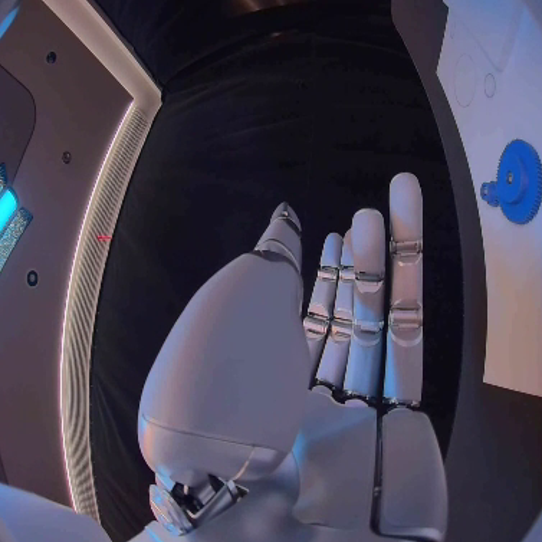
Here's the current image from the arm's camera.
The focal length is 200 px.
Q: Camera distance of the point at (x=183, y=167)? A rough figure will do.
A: 99 cm
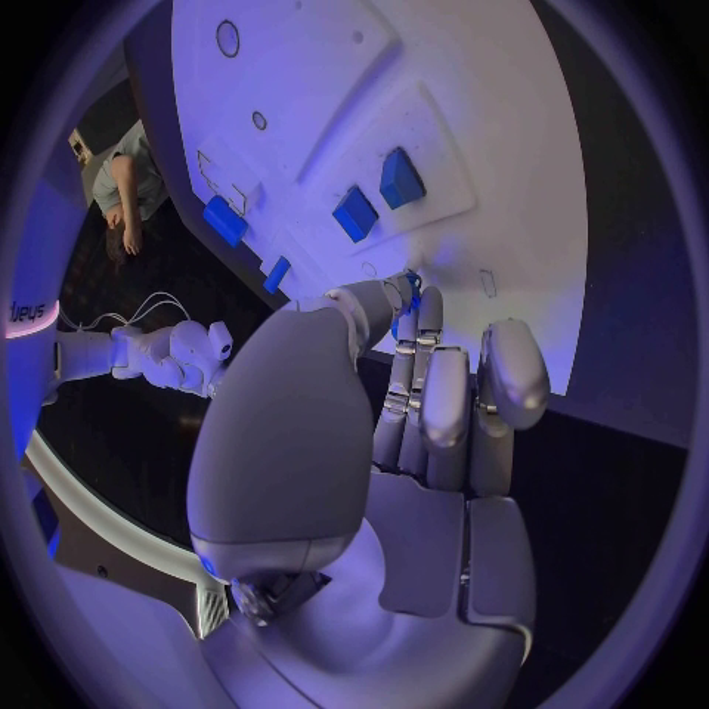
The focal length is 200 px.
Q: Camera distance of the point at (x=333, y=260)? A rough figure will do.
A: 20 cm
